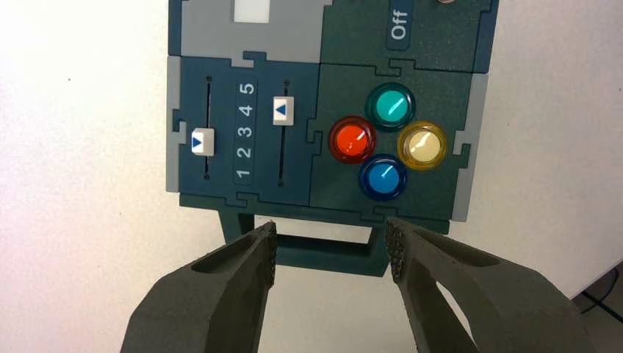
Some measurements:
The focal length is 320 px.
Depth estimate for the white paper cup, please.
I don't see any white paper cup in this image.

What's the range from the camera to the green button?
20 cm

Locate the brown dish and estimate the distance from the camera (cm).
I can't tell, because I don't see any brown dish.

Can you see a red button? (Y/N)
Y

Depth reading at the blue button?
21 cm

How far does the camera sit from point (104, 109)?
33 cm

